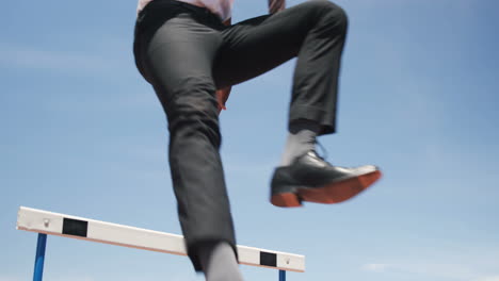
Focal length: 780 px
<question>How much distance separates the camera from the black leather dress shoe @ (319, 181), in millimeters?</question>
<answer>1922</answer>
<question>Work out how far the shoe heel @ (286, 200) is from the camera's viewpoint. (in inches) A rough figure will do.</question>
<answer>77</answer>
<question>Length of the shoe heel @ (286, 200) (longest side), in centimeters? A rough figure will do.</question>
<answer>8</answer>
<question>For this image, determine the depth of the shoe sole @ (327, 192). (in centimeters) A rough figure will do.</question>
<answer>193</answer>
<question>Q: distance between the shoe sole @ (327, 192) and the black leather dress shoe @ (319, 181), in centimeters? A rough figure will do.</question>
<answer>3</answer>
